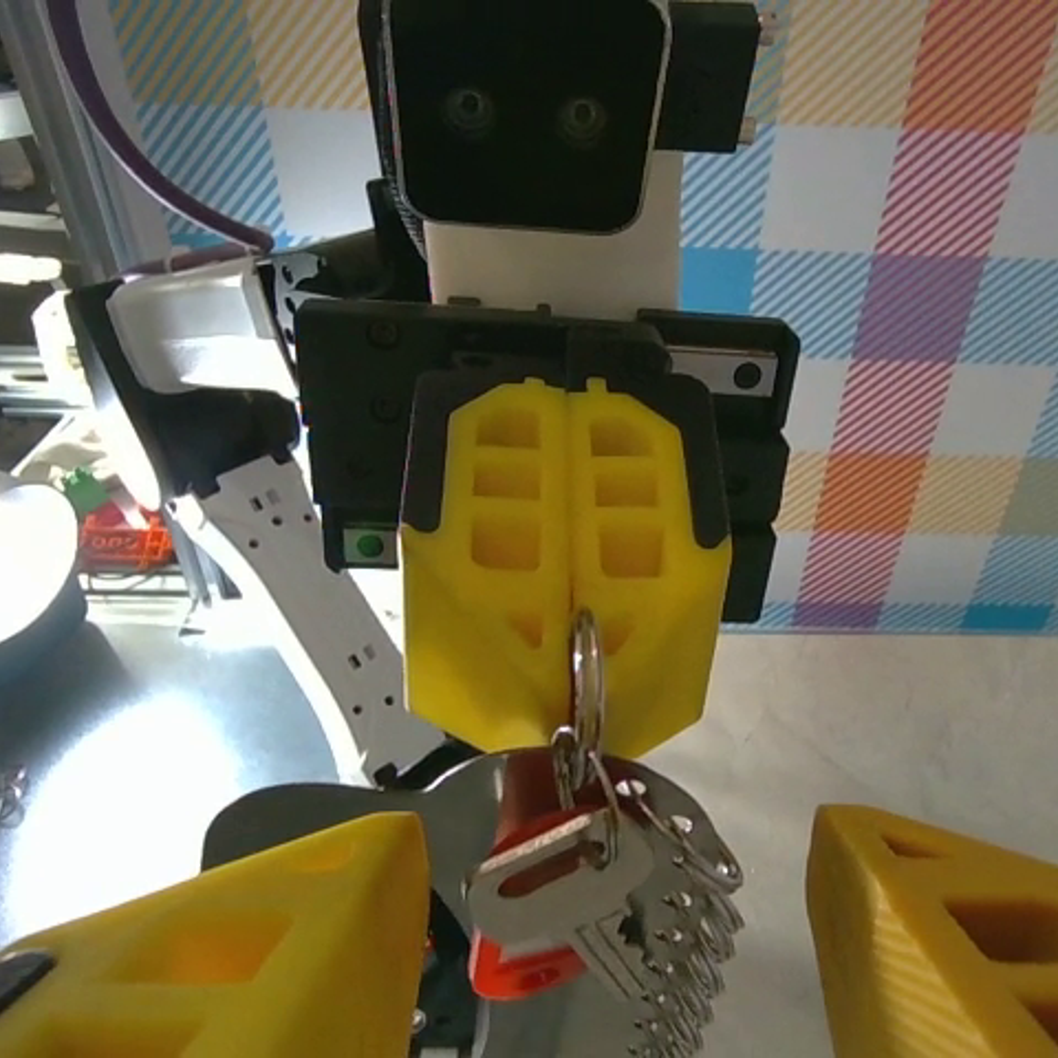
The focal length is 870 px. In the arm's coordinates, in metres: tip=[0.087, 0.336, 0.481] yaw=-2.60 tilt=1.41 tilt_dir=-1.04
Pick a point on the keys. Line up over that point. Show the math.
Keys: at (607, 889)
Going straight down, the gripper lands: below the image
Error right in the image ≈ 0.000 m
Error up in the image ≈ 0.012 m
Image right, in the arm's axes = (cos(yaw), sin(yaw)) = (cos(-2.60), sin(-2.60)) = (-0.857, -0.516)
Image up, in the arm's axes = (-sin(yaw), cos(yaw)) = (0.516, -0.857)
Move = error right * image right + error up * image up = 0.000 * (-0.857, -0.516) + 0.012 * (0.516, -0.857) = (0.006, -0.010) m
Target = tip + move = (0.087, 0.336) + (0.006, -0.010) = (0.093, 0.326) m
Distance to move = sqrt(0.006^2 + (-0.010)^2) = 0.012 m
Lined up before the move (within 0.02 m)? 0.012 < 0.02, so yes
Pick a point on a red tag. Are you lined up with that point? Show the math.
Red tag: at (508, 975)
Going straight down, the gripper lands: below the image
Error right in the image ≈ -0.013 m
Error up in the image ≈ 0.009 m
Image right, in the arm's axes = (cos(yaw), sin(yaw)) = (cos(-2.60), sin(-2.60)) = (-0.857, -0.516)
Image up, in the arm's axes = (-sin(yaw), cos(yaw)) = (0.516, -0.857)
Move = error right * image right + error up * image up = -0.013 * (-0.857, -0.516) + 0.009 * (0.516, -0.857) = (0.016, -0.001) m
Target = tip + move = (0.087, 0.336) + (0.016, -0.001) = (0.103, 0.335) m
Distance to move = sqrt(0.016^2 + (-0.001)^2) = 0.016 m
Lined up (within 0.02 m)? 0.016 < 0.02, so yes
